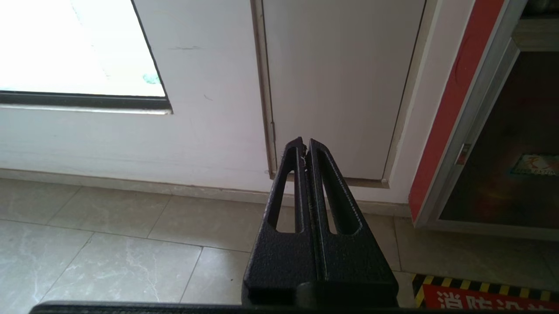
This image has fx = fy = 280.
- Compute the depth of the surface at (158, 295) in camera coordinates. Give it in m. Round it.
- About 1.2 m
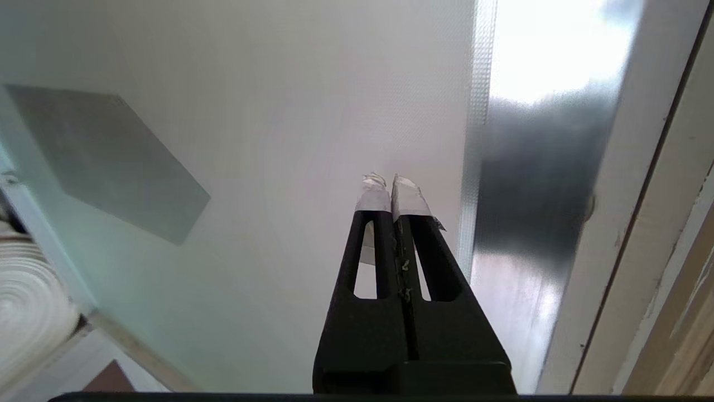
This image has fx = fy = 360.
- Compute the depth of the surface at (77, 228) in camera coordinates. Give it in m. Round it.
- About 0.4 m
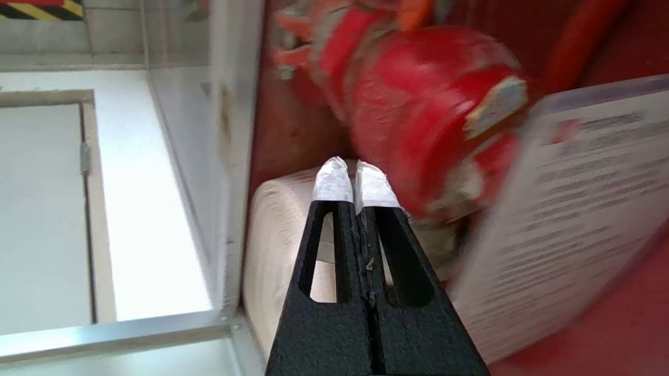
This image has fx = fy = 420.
- Compute the depth of the surface at (589, 313) in camera coordinates. Give it in m. Round it.
- About 0.3 m
